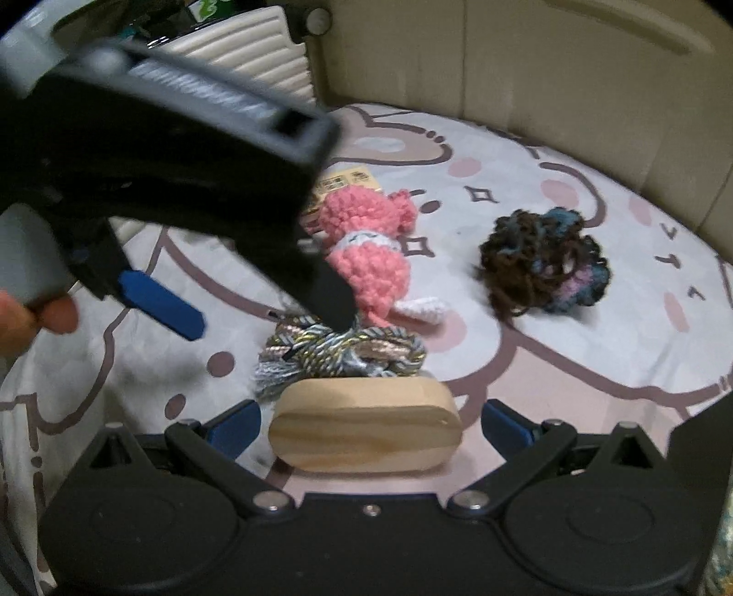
Between the wooden block at column 364, row 429 and point column 554, row 344, which is further from where the shot was taken?
(A) the wooden block at column 364, row 429
(B) point column 554, row 344
B
Tell me the distance from the camera to point column 437, row 423.
(A) 22 cm
(B) 15 cm
B
how far away is point column 483, row 251 from point column 437, row 423
(A) 13 cm
(B) 8 cm
A
what depth is point column 483, row 251 at
(A) 50 cm
(B) 11 cm
(C) 23 cm
(D) 107 cm
C
Tell me the distance between point column 370, row 394 and point column 96, row 419.
(A) 22 cm
(B) 31 cm
A
